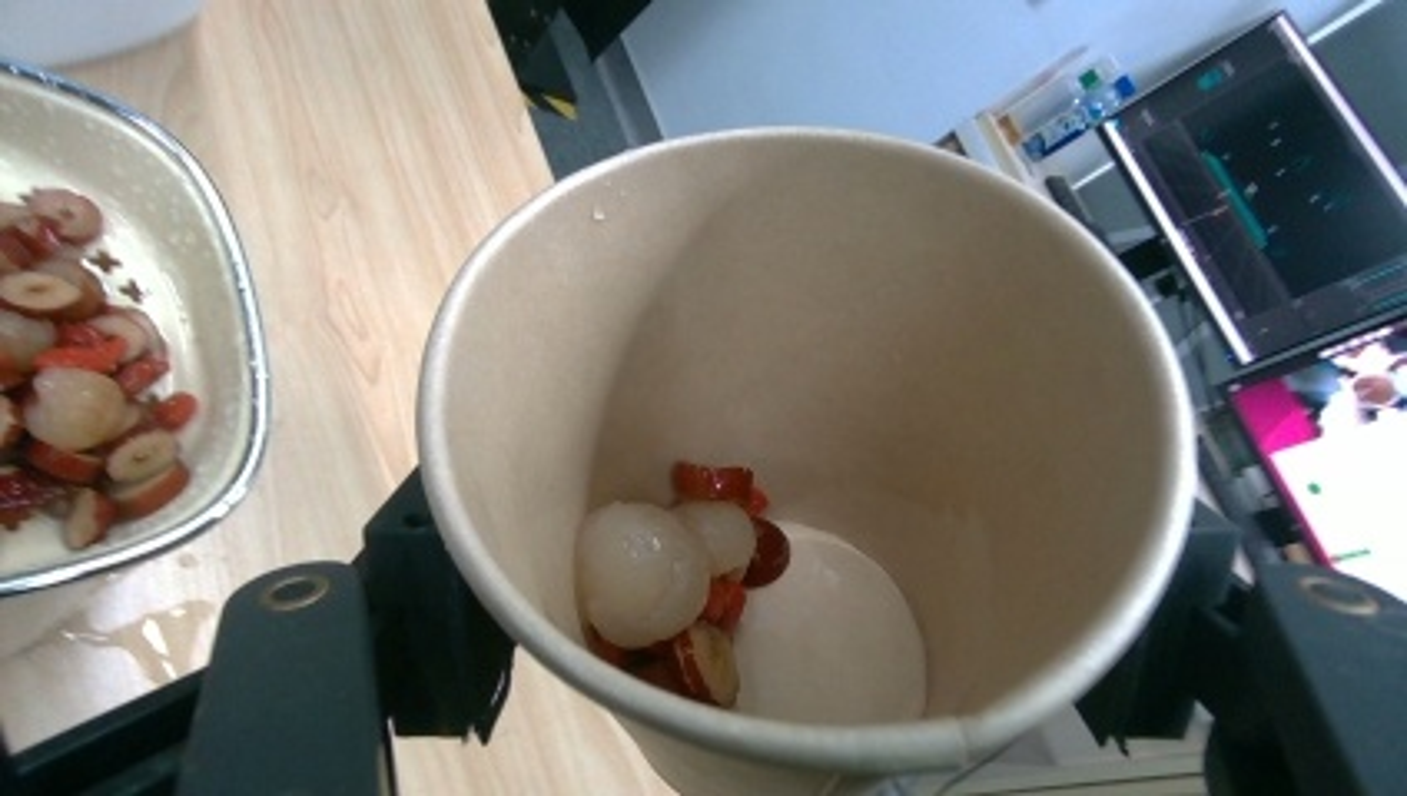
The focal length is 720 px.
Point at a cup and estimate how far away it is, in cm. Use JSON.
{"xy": [804, 306], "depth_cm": 11.9}
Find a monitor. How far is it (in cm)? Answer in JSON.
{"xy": [1262, 174], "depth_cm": 142.0}
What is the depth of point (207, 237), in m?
0.212
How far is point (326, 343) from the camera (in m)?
0.360
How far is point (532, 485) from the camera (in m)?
0.094
